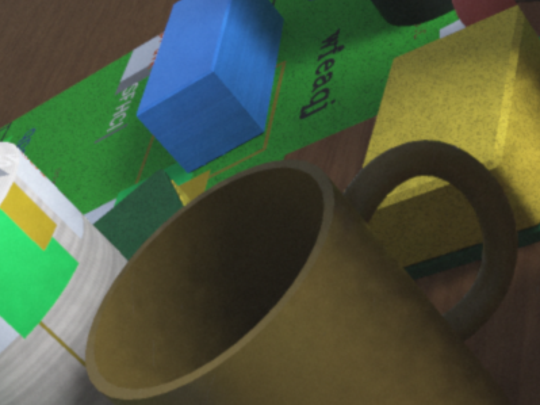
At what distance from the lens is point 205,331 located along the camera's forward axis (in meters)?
0.35

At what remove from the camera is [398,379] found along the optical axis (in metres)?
0.29

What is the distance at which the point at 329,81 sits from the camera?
1.824 feet

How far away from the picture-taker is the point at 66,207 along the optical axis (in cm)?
36.4

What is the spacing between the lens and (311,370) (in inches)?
10.85

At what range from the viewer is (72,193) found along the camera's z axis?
2.156 ft

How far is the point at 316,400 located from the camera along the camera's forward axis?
27.8 cm

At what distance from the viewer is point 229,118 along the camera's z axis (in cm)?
55.5

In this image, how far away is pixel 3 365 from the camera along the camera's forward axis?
34.0cm
